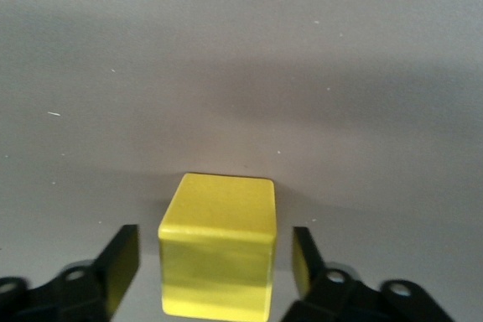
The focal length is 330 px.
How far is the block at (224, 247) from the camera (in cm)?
14.1
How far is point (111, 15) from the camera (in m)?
0.155
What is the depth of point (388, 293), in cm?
10.0
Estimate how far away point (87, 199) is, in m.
0.191
